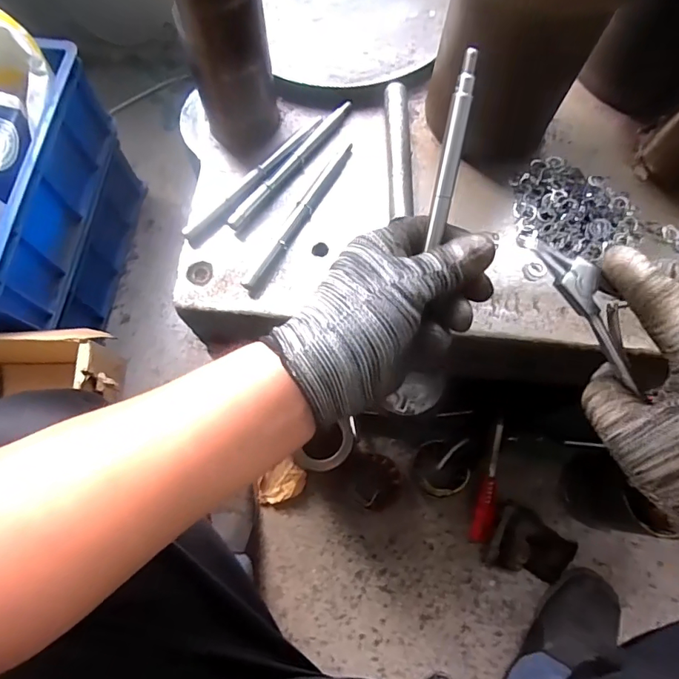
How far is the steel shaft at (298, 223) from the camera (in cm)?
41.3
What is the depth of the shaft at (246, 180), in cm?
42.4
